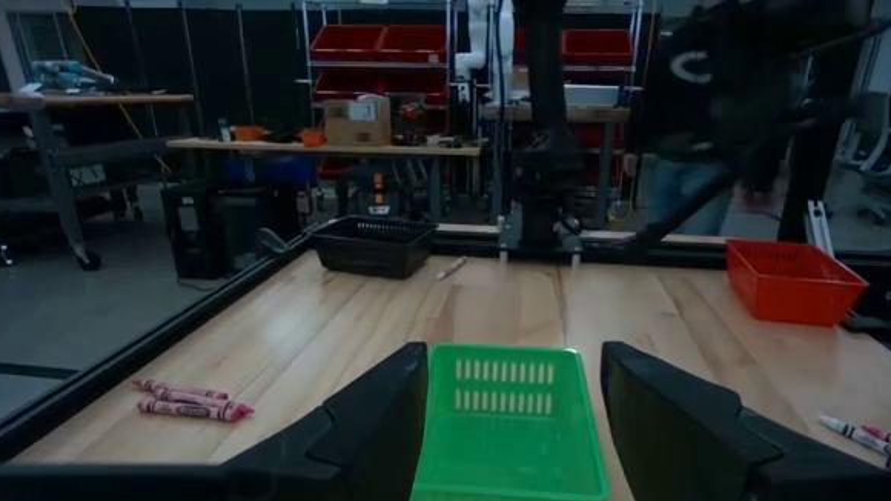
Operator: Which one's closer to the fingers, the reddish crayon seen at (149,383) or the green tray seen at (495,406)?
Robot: green tray
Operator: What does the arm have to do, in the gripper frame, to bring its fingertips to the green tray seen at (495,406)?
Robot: 0.1 cm right, 16.3 cm down, 22.7 cm forward
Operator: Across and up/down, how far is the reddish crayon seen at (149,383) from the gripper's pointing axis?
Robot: 28.7 cm left, 16.6 cm down
